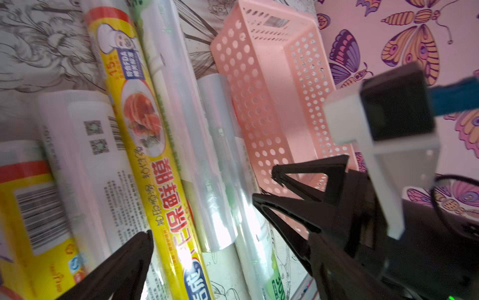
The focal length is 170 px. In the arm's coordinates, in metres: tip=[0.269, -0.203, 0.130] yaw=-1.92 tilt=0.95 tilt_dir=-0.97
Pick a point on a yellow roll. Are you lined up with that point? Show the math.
Yellow roll: pixel (145, 145)
Where the gripper would land if lowered straight down: (177, 223)
Offset right in the picture ~ -0.035 m
Offset up in the picture ~ 0.063 m
Picture right, in the arm's axes = (cos(yaw), sin(yaw)) = (cos(-1.92), sin(-1.92)) = (-0.342, -0.940)
Picture up, in the arm's axes = (-sin(yaw), cos(yaw)) = (0.940, -0.342)
Move = offset right * picture right + offset up * picture up = -0.035 * (-0.342, -0.940) + 0.063 * (0.940, -0.342) = (0.071, 0.011) m
Goal = tip + move = (0.269, -0.203) + (0.071, 0.011) = (0.340, -0.192) m
Length of the move = sqrt(0.071**2 + 0.011**2) = 0.072 m
Lined up (within 0.02 m)? 0.072 >= 0.02, so no
